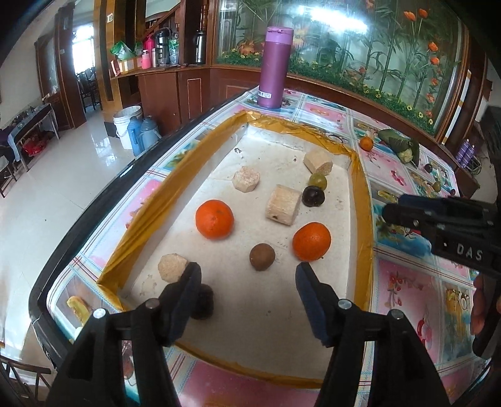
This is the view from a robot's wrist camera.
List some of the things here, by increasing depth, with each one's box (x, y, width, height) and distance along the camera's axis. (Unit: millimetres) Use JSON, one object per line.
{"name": "beige yam chunk", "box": [158, 253, 31, 30], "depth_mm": 136}
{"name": "brown round ball", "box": [249, 243, 26, 28], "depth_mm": 151}
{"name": "beige yam chunk", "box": [265, 185, 36, 41], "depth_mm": 174}
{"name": "black round fruit", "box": [302, 186, 23, 21], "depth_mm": 204}
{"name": "green round fruit", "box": [308, 173, 19, 17], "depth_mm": 217}
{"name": "beige yam chunk", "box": [303, 148, 30, 28], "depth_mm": 234}
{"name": "dark green vegetable", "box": [378, 129, 41, 38], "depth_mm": 350}
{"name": "purple thermos bottle", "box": [258, 27, 35, 82], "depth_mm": 370}
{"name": "blue thermos jug", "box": [127, 116, 18, 41], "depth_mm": 1256}
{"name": "white plastic bucket", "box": [113, 106, 30, 44], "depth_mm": 1268}
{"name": "blue thermos jug", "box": [140, 116, 21, 34], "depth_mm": 1289}

